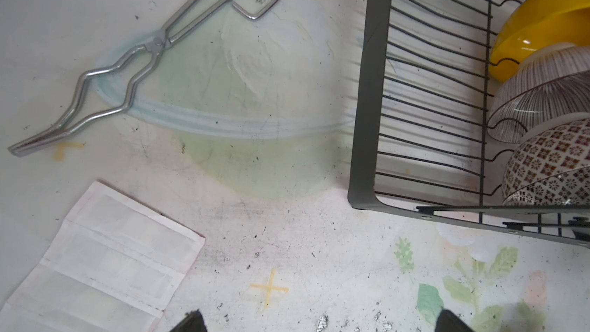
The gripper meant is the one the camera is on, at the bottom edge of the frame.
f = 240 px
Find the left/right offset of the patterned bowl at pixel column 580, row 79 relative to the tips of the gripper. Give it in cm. 22.4 centimetres right
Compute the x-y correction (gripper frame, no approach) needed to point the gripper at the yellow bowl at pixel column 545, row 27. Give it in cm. 21.9 centimetres right, 11.9 centimetres up
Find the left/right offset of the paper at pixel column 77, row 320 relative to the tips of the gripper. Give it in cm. 17.3 centimetres left
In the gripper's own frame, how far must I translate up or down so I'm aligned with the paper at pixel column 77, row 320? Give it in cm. 6.4 centimetres down
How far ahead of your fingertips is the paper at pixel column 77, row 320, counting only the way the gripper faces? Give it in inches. 2.0 inches
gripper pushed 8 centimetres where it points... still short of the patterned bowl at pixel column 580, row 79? Yes
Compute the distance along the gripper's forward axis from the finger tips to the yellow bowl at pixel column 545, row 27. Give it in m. 0.207 metres
